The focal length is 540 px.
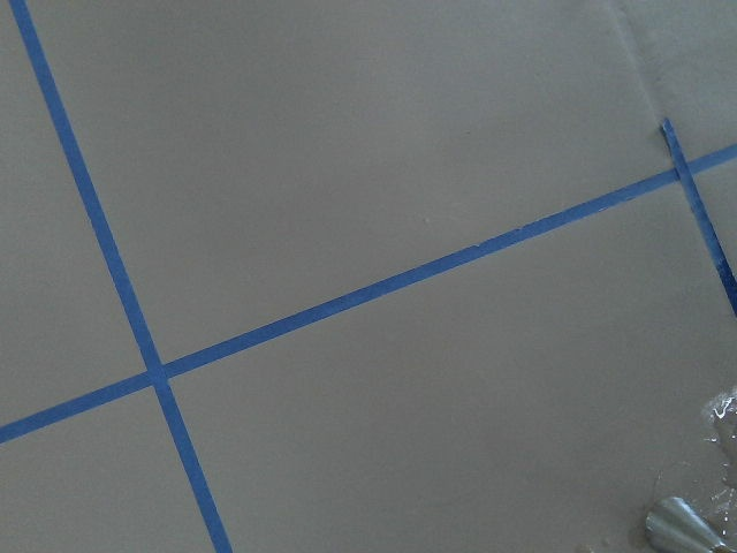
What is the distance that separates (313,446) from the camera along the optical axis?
364 millimetres

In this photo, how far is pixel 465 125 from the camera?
1.259ft

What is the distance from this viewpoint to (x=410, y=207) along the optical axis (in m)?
0.377

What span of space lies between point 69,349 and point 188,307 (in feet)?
0.266

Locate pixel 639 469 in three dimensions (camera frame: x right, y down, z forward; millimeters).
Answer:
(193, 136, 382)

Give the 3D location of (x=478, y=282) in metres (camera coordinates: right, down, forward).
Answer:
(0.077, 0.002, 0.379)

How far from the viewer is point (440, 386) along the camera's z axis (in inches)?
14.69

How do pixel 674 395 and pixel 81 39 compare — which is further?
pixel 674 395

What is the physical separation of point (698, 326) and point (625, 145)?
0.468 feet

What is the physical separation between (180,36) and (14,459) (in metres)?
0.303

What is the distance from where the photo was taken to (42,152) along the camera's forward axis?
1.171 ft

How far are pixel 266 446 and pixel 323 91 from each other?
248mm

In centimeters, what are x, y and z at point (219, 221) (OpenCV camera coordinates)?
(-10.2, -3.9, 36.5)

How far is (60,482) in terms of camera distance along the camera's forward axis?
1.142 ft

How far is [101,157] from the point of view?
0.360m

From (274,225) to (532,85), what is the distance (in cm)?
21.2

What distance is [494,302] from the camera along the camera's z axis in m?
0.379

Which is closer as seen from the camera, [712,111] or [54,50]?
[54,50]

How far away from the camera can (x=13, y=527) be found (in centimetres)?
34.4

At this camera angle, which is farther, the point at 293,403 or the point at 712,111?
the point at 712,111

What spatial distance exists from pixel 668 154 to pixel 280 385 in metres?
0.328
